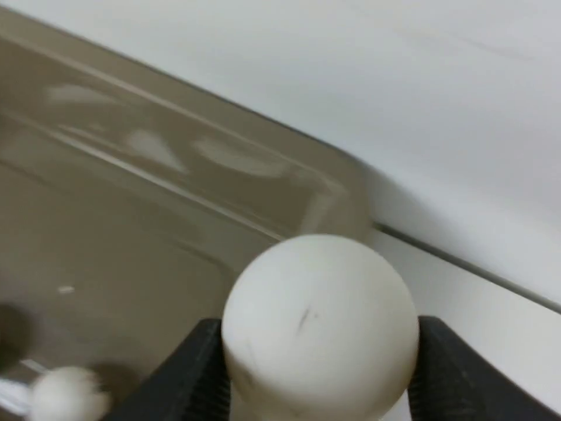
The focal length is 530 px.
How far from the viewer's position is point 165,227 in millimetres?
323

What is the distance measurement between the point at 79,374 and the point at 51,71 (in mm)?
154

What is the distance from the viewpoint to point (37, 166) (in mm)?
340

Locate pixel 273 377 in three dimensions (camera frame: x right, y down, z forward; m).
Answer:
(-0.001, 0.030, 0.094)

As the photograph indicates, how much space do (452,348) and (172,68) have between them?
7.30 inches

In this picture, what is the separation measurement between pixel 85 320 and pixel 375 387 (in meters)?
0.256

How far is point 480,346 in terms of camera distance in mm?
292

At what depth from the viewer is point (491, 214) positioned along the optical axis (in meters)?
0.231

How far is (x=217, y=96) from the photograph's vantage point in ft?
0.795

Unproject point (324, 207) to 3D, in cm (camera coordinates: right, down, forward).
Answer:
(1.9, -0.1, 23.2)

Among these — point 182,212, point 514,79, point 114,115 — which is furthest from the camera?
point 182,212

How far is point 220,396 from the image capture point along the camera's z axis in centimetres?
10.6

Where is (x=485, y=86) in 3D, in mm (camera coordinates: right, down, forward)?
(57, -35, 147)

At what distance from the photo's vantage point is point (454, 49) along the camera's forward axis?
0.138 metres

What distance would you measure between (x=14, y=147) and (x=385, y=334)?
0.317 metres

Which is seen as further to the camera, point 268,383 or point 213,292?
point 213,292

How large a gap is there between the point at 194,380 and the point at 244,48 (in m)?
0.139

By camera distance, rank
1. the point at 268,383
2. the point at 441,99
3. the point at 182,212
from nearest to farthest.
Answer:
1. the point at 268,383
2. the point at 441,99
3. the point at 182,212

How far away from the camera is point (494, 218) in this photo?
0.773 ft

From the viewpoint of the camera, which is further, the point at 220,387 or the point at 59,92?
the point at 59,92

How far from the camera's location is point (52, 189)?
0.336 metres

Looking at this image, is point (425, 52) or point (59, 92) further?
point (59, 92)

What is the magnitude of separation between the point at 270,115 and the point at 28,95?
0.167m
